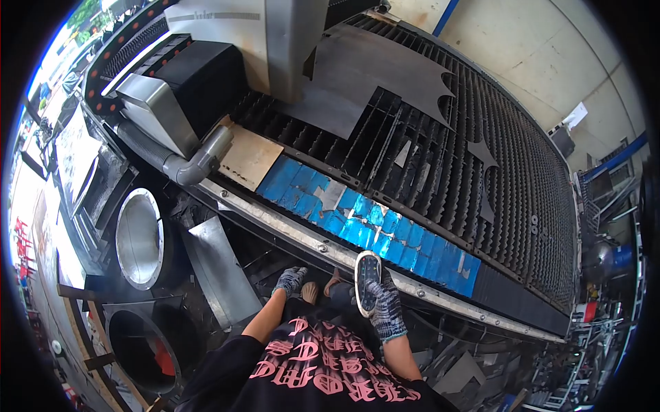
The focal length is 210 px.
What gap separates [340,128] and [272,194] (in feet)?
1.468

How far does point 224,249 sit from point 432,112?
5.487ft

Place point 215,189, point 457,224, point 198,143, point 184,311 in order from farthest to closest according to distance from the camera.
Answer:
point 184,311
point 457,224
point 215,189
point 198,143

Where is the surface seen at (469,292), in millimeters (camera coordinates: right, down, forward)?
(670, 412, 825)

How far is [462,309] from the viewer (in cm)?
78.1

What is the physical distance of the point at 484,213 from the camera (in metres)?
0.971

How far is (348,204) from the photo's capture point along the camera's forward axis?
0.866 meters

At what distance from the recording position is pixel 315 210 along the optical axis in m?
0.828

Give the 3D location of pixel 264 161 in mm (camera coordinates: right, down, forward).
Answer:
(-280, -196, 815)

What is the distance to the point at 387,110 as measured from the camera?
1.124m

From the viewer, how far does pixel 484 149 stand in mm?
1159

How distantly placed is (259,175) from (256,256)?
803mm

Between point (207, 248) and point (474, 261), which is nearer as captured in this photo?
point (474, 261)

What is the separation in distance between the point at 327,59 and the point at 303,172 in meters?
0.792

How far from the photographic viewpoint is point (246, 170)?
79.0 cm

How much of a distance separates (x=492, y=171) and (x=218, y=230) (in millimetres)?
2023

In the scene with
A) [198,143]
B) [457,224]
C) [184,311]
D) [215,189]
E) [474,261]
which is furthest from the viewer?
[184,311]

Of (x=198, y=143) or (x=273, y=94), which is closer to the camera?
(x=198, y=143)

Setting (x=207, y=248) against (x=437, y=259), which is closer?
(x=437, y=259)

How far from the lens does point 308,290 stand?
1.334 meters

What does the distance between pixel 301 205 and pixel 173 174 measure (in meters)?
0.534

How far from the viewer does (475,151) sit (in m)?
1.129

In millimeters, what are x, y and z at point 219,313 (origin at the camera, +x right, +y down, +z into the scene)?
(-747, 690, 1120)
